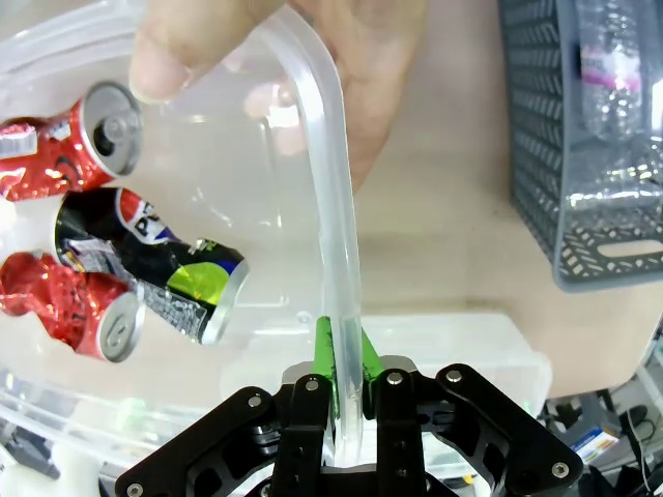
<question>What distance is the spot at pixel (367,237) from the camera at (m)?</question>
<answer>0.352 m</answer>
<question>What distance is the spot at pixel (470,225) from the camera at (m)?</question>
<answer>0.337 m</answer>
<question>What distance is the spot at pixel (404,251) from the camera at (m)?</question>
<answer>0.355 m</answer>
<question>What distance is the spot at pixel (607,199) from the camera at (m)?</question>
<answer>0.303 m</answer>
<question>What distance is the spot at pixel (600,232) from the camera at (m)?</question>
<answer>0.275 m</answer>
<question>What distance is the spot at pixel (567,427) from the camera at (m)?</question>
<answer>1.306 m</answer>
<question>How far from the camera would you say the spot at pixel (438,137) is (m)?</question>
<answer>0.301 m</answer>
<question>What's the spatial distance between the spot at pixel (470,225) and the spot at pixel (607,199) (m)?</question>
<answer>0.153 m</answer>
